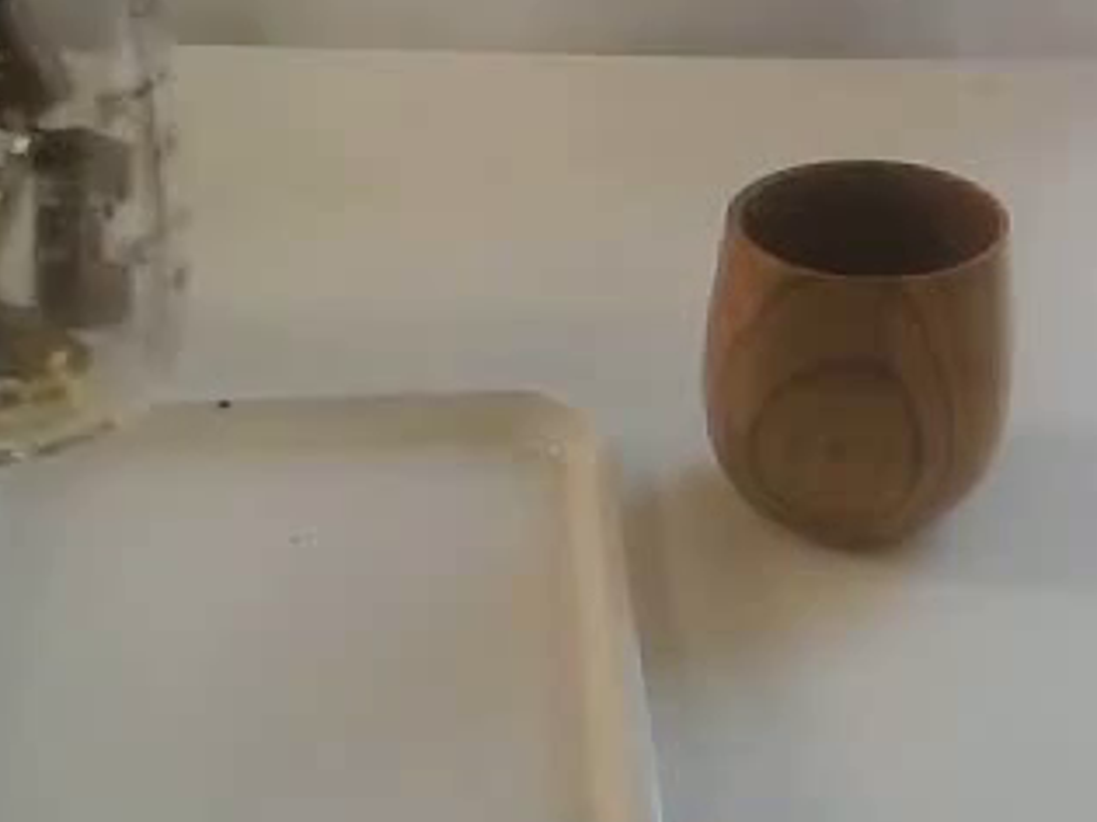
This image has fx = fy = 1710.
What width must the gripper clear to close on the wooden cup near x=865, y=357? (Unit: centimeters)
7.7 cm
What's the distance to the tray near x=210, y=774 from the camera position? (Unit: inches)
15.0 in
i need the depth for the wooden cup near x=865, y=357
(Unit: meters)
0.413 m
